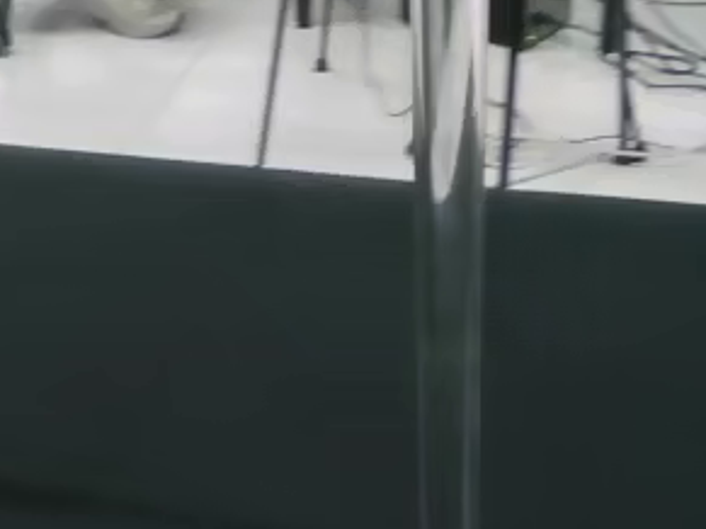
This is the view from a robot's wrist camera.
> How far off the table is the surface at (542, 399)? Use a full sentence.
The surface at (542, 399) is 0 mm above the table.
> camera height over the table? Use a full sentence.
The camera is 389 mm above the table.
